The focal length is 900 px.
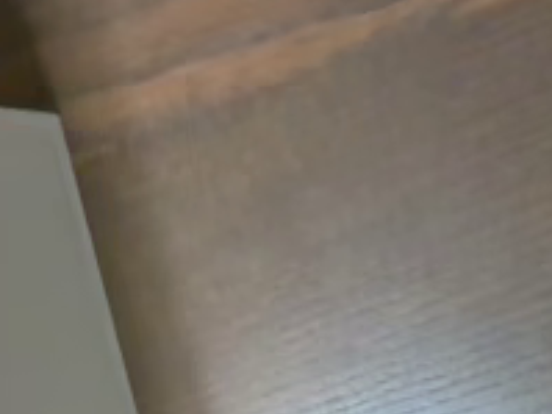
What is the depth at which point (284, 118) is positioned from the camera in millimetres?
348

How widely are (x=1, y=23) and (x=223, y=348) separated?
153mm

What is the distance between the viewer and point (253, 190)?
0.352 metres

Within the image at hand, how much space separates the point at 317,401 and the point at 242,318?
43mm

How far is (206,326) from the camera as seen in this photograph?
1.179 feet

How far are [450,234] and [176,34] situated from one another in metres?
0.130

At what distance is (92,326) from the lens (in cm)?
35.2

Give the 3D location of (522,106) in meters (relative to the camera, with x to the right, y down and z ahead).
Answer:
(0.091, -0.037, 0.323)

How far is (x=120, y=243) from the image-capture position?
1.206ft

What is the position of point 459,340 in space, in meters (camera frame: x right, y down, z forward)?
(0.069, 0.050, 0.333)

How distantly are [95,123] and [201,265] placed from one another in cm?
6.9

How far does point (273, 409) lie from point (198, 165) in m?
0.099

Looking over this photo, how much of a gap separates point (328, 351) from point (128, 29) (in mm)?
145

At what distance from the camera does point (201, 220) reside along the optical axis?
359 mm

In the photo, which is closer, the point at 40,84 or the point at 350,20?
the point at 350,20

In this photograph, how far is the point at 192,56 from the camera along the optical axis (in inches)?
14.05

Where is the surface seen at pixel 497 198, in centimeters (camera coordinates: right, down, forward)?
(8.3, -0.3, 32.7)

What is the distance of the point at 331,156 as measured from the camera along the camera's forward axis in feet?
1.127

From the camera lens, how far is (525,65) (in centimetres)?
32.2
